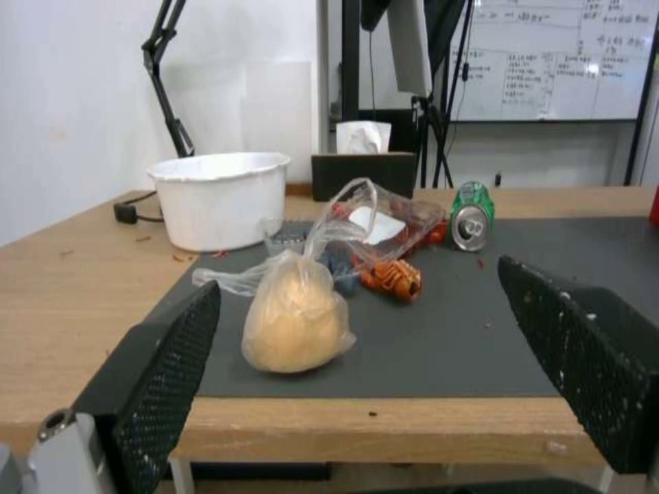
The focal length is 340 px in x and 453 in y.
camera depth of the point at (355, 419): 9.5 in
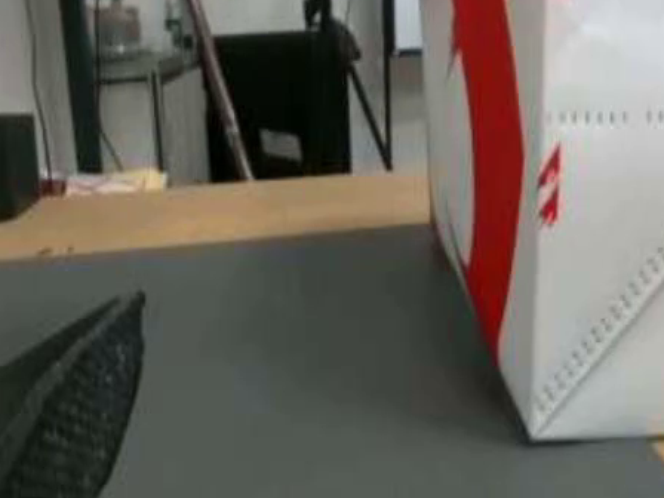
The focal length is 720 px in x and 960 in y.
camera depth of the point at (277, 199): 28.8 in
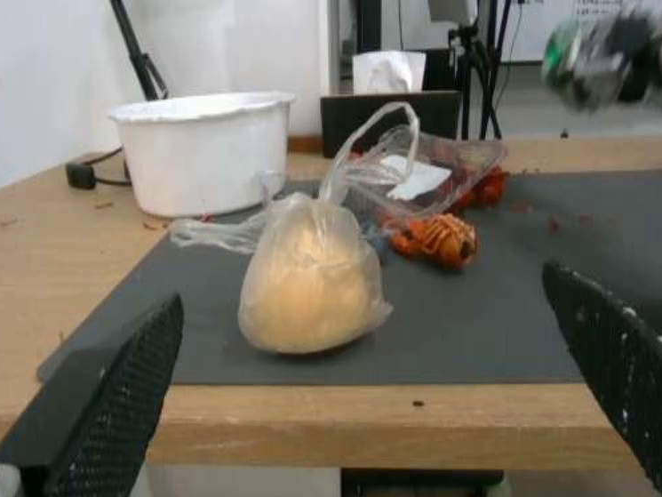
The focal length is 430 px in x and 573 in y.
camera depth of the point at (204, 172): 18.7 in
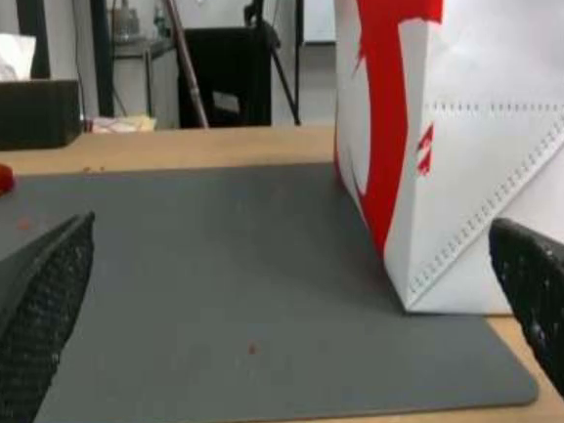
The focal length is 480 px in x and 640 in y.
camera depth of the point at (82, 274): 4.4 in
